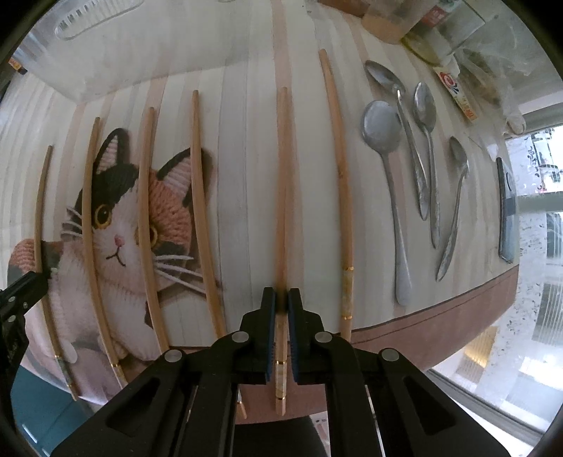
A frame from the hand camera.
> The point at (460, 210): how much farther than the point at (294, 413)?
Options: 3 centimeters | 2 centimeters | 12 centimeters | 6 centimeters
3 centimeters
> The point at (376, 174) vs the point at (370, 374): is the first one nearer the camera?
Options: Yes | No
No
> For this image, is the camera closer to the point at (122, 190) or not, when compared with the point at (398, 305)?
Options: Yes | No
Yes
